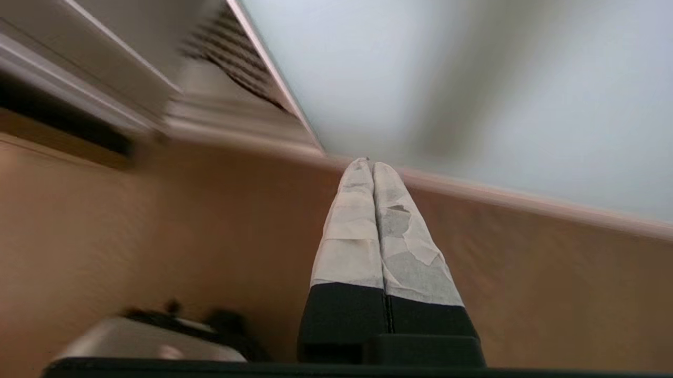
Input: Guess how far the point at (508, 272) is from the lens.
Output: 31.0 inches
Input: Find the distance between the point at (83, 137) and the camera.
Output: 33.4 inches
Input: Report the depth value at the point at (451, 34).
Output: 13.6 inches
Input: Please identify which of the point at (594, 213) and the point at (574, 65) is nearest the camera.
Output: the point at (574, 65)
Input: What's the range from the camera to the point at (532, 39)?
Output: 12.7 inches
